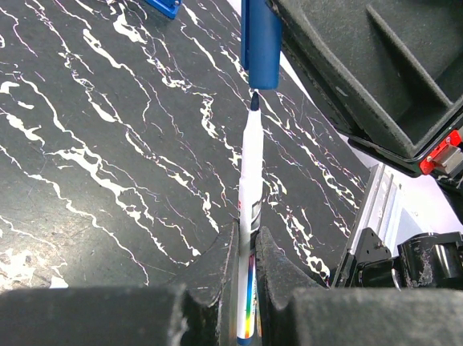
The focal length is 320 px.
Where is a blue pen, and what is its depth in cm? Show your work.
Location: (261, 26)
Endpoints: (241, 44), (280, 44)
Size in the image = 280 − 241 = 39 px
True size ≈ 1.3 cm
Distance from the camera = focal length × true size / size in the image = 320 × 1.3 / 39 = 10.7 cm
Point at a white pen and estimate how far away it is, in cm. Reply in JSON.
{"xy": [250, 182], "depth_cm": 13.0}
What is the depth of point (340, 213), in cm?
49.6
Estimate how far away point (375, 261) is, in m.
0.450
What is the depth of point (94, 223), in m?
0.267
